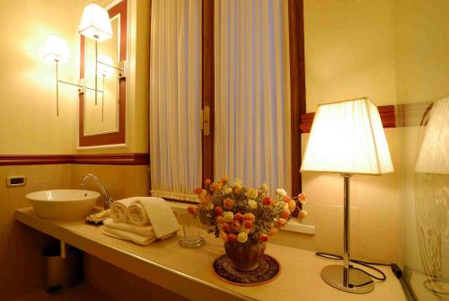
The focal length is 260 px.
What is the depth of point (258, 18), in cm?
113.2
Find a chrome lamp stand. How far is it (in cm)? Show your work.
Pixel: (346, 270)
Opposite edges: (343, 173), (348, 291)
Span in pixels = √((348 − 343)² + (291 − 173)²) = 118 px
Physical span ≈ 33.7 cm
Distance = focal length × physical span ÷ span in pixels = 260 × 33.7 ÷ 118 = 74.3 cm
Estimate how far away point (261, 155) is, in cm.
113.1
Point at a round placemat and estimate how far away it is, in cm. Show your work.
Pixel: (244, 276)
Opposite edges: (213, 270), (278, 271)
Span in pixels = √((278 − 213)² + (271 − 270)²) = 65 px
Physical span ≈ 19.7 cm
Distance = focal length × physical span ÷ span in pixels = 260 × 19.7 ÷ 65 = 78.8 cm
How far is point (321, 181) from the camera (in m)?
0.952
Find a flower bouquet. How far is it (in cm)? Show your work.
Pixel: (243, 216)
Opposite edges: (189, 207), (304, 216)
Span in pixels = √((304 − 189)² + (216 − 207)²) = 115 px
Physical span ≈ 33.8 cm
Distance = focal length × physical span ÷ span in pixels = 260 × 33.8 ÷ 115 = 76.4 cm
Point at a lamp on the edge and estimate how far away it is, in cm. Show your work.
Pixel: (347, 157)
Opposite edges: (347, 101), (347, 290)
Span in pixels = 290 − 101 = 189 px
Physical span ≈ 50.8 cm
Distance = focal length × physical span ÷ span in pixels = 260 × 50.8 ÷ 189 = 69.9 cm
